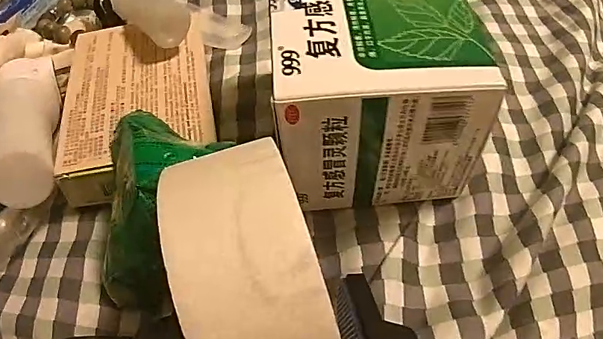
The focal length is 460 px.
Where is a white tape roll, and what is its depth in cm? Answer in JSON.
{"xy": [241, 265], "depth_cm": 9.4}
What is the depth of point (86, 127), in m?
0.195
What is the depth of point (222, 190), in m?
0.104
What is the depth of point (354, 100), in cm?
13.6
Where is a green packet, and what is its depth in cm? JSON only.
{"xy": [146, 147], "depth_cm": 14.3}
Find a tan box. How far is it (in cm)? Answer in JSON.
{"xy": [121, 73], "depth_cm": 21.6}
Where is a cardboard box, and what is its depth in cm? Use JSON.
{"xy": [386, 76], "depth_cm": 13.6}
